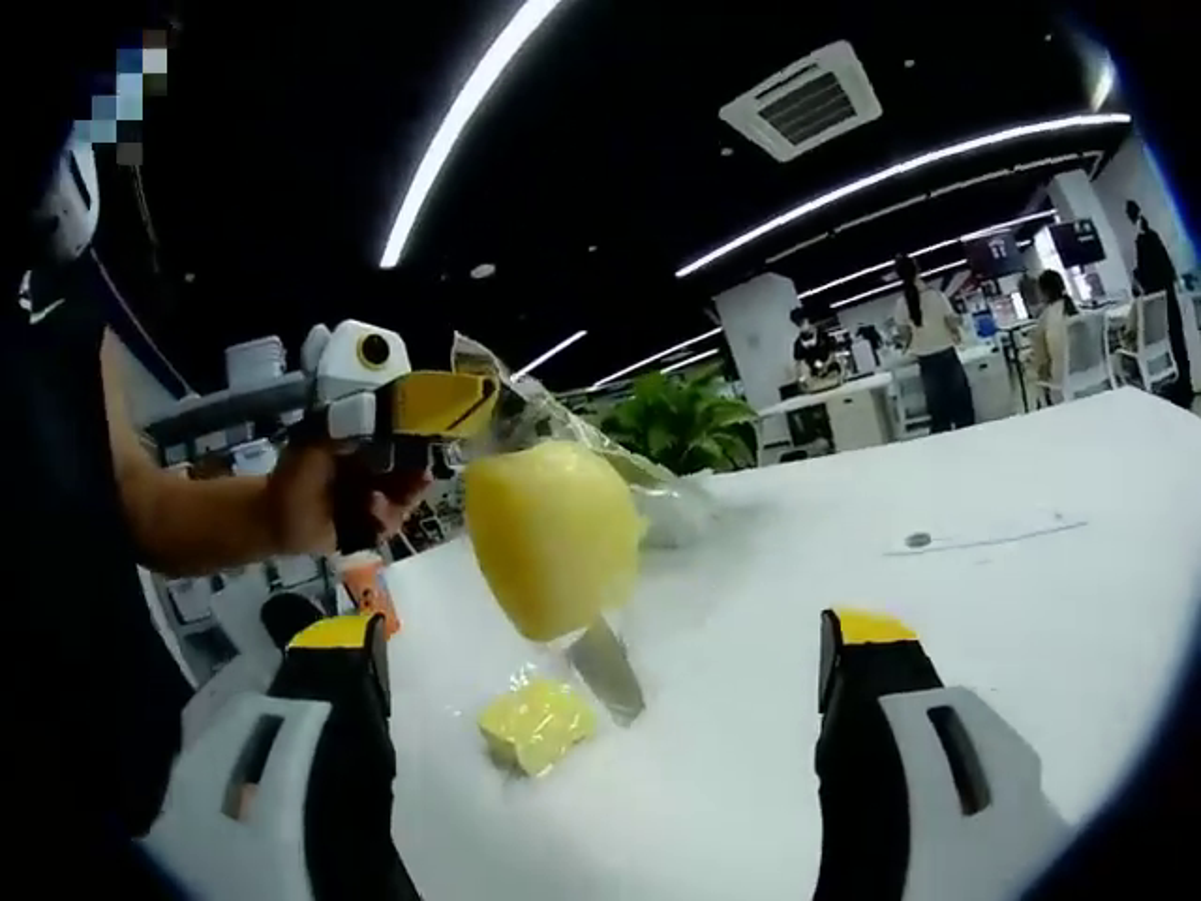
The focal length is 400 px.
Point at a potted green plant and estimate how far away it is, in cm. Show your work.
Pixel: (689, 430)
Endpoints: (675, 377), (684, 473)
Size in pixels = √((684 - 675)² + (473 - 377)²) = 96 px
True size ≈ 17.3 cm
Distance from the camera = focal length × true size / size in pixels = 400 × 17.3 / 96 = 72.1 cm
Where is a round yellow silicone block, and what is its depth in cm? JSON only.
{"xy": [556, 526], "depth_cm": 11.9}
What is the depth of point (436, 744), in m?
0.294
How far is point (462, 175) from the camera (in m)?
2.015
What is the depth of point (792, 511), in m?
0.686
